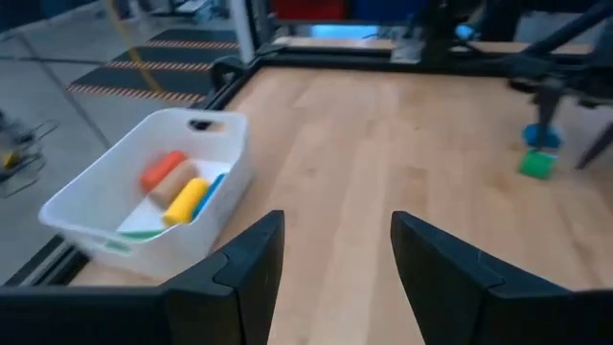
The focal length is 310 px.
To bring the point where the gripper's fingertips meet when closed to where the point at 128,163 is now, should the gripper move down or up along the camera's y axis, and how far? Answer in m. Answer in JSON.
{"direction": "up", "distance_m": 0.034}

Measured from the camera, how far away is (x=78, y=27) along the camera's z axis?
4.018 m

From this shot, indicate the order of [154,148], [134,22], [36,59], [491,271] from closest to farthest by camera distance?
[491,271], [154,148], [36,59], [134,22]

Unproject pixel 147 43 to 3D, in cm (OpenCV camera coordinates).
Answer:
(-175.5, -143.9, 335.9)

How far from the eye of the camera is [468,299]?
2.50 inches

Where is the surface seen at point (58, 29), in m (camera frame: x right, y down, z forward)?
(-3.250, -1.903, 3.996)

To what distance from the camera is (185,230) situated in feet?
0.904

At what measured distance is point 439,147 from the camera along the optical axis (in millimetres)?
434

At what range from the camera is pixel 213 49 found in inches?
120.83

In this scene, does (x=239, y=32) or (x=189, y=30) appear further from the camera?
(x=189, y=30)

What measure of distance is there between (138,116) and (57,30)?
301.4cm

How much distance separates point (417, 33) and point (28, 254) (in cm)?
179.5

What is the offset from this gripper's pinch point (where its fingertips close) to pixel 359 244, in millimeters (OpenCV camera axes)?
(43, 53, 215)

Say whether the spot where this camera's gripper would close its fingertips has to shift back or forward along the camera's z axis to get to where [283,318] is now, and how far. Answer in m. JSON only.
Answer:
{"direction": "forward", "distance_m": 0.164}

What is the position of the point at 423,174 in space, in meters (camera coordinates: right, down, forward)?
(0.147, -0.001, 0.396)

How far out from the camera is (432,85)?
564mm

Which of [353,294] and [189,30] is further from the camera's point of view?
[189,30]

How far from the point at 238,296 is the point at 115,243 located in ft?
0.907

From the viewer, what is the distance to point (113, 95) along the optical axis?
2531 millimetres

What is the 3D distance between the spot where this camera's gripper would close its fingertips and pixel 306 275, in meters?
0.210

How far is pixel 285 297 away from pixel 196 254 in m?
0.097

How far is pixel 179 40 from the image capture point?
10.946ft

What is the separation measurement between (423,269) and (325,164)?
1.138ft

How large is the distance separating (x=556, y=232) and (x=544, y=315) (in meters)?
0.353

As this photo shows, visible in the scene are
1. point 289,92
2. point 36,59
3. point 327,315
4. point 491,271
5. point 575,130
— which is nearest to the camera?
point 491,271

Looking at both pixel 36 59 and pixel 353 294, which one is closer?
pixel 353 294

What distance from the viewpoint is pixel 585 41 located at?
62.4 centimetres
